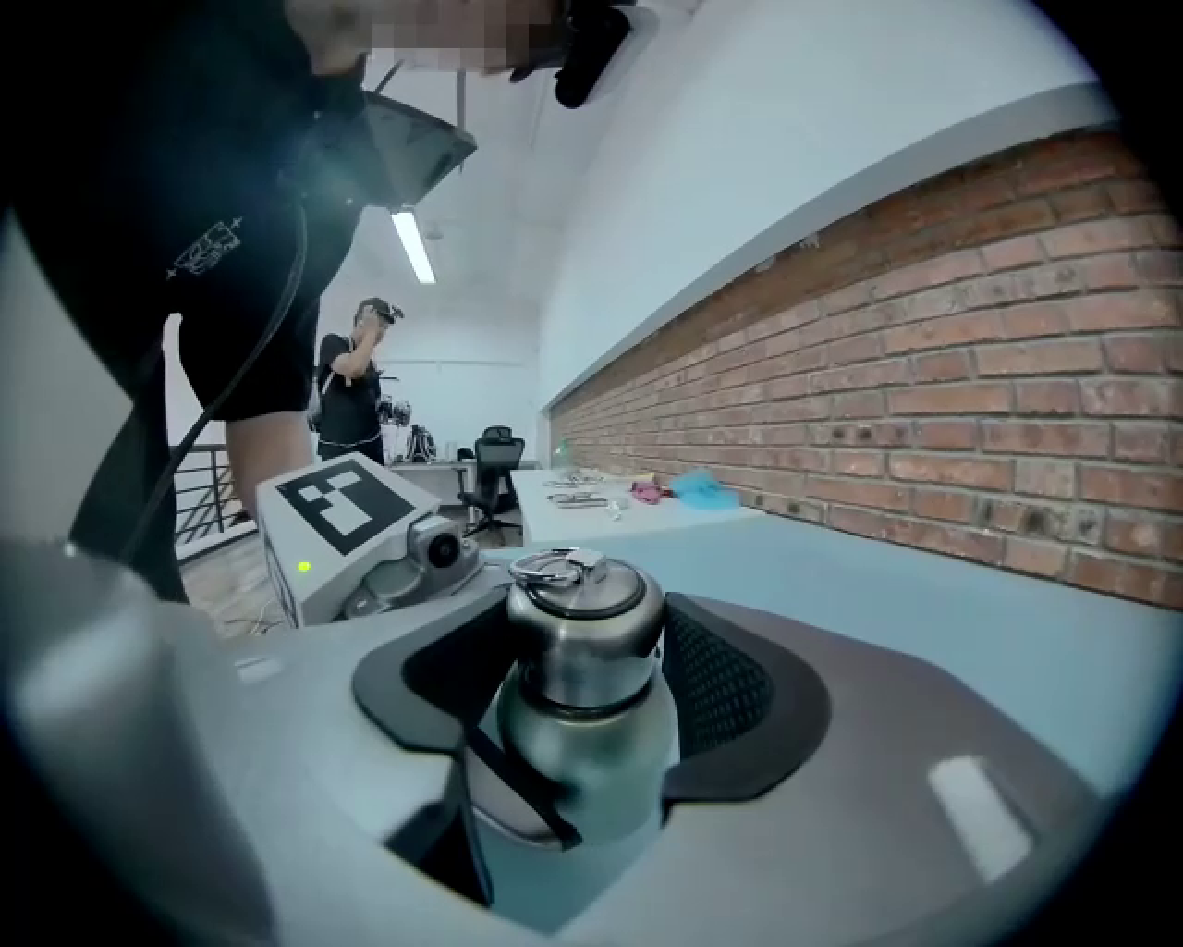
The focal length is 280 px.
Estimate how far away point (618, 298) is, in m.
1.145
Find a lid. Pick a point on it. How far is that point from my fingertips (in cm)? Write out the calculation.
Where the fingertips would meet: pixel (572, 604), depth ≈ 10.7 cm
Lid: pixel (568, 583), depth ≈ 7.9 cm
Forward = object depth - fingertip depth = 7.9 - 10.7 = -2.8 cm
Right of the fingertips ≈ 0.1 cm
Down from the fingertips ≈ -2.0 cm
Total distance = √(forward² + right² + down²) = √((-2.8)² + 0.1² + (-2.0)²) = 3.4 cm
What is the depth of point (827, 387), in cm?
47.1
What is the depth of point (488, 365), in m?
3.600
